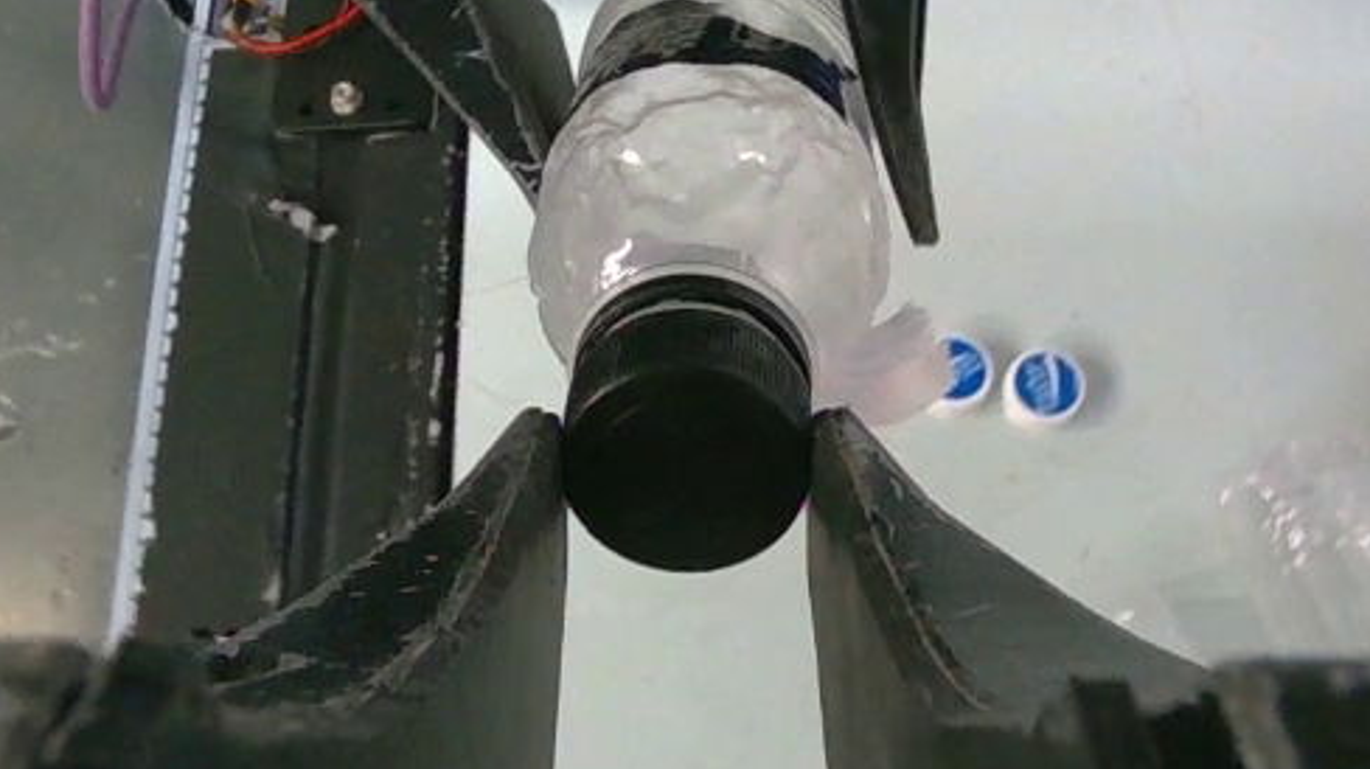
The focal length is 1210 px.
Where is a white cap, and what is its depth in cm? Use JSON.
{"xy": [1045, 374], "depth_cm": 45.8}
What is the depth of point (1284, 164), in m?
0.490
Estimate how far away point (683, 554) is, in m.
0.142
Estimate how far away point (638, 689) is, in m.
0.450
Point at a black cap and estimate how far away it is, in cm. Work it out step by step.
Position in the image: (689, 374)
Endpoints: (687, 279), (687, 571)
Size in the image = 571 - 279 = 292 px
Real size ~ 3.5 cm
Distance from the camera = focal length * real size / size in the image = 1210 * 3.5 / 292 = 14.5 cm
